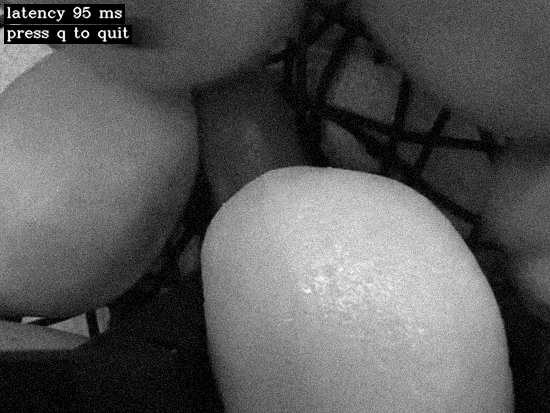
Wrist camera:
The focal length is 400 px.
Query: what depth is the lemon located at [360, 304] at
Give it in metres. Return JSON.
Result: {"estimate_m": 0.062}
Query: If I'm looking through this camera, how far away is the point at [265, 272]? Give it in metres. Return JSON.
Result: {"estimate_m": 0.066}
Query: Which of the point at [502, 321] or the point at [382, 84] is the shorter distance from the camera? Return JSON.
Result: {"estimate": "point at [502, 321]"}
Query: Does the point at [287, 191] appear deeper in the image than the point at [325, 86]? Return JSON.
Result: {"estimate": false}
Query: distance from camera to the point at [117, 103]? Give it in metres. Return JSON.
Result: {"estimate_m": 0.105}
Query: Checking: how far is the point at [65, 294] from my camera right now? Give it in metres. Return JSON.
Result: {"estimate_m": 0.109}
